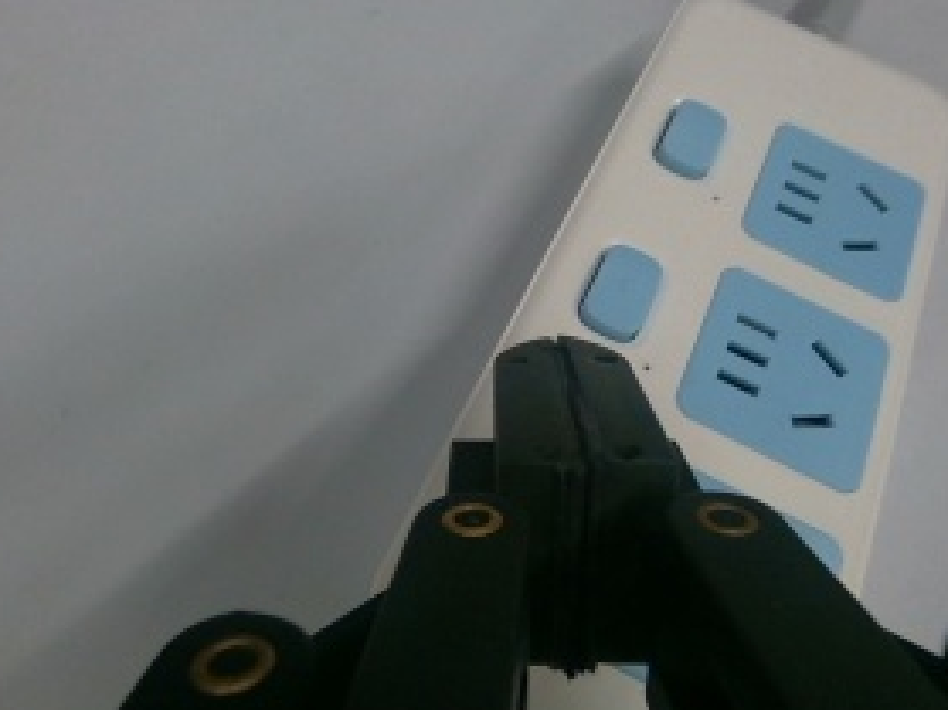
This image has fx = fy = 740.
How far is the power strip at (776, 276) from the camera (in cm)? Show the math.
Physical size ≈ 6.8 cm
Edges: (589, 178), (908, 346)
Size in pixels = √((908 - 589)² + (346 - 178)²) = 361 px
Depth = focal length · physical size / size in pixels = 740 · 6.8 / 361 = 13.9 cm
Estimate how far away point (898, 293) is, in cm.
14.3
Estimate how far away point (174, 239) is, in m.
0.16
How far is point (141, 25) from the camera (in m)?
0.18
